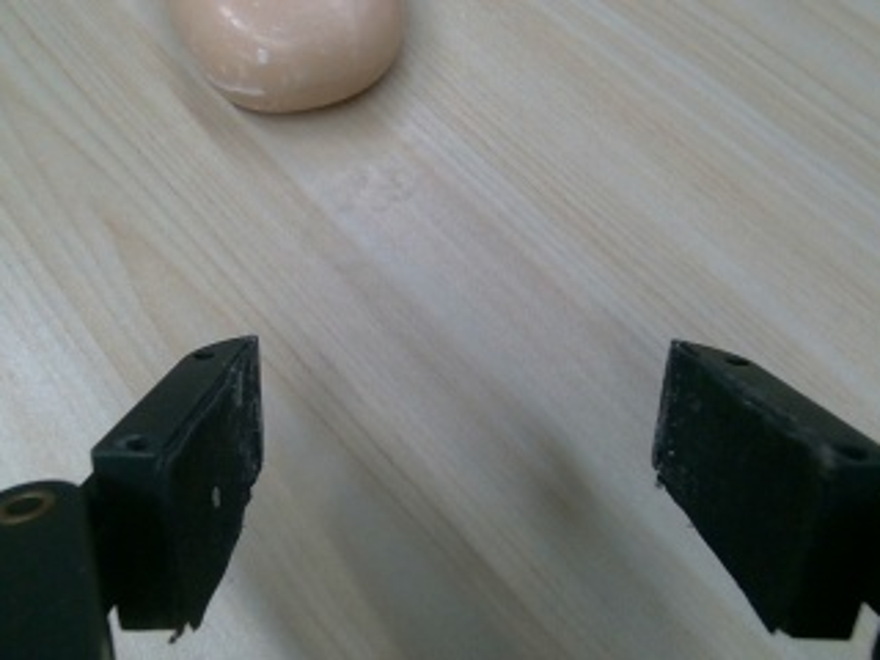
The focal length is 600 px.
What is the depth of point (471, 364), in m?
0.132
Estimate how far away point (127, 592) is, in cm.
6.7
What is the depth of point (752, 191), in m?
0.148
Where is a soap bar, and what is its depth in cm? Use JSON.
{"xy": [290, 53], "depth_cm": 13.1}
